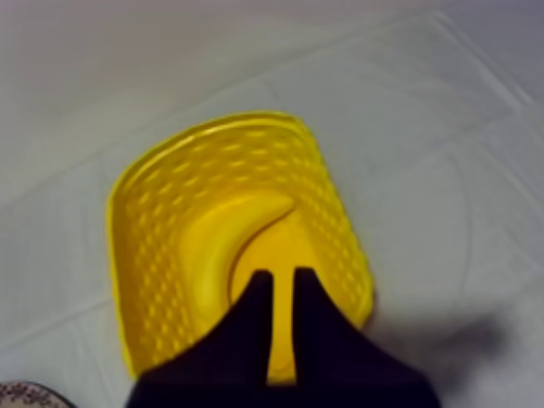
How far does the spot at pixel x=179, y=305 lie from the point of view of this shot?

373 mm.

How far does the spot at pixel x=159, y=88 lie from the point of view of this shot?

488 mm.

How far does the spot at pixel x=201, y=195 lie from the point of view of this shot?

413 mm.

How far does the spot at pixel x=52, y=302 lie from the point of view of this shot?

432 mm.

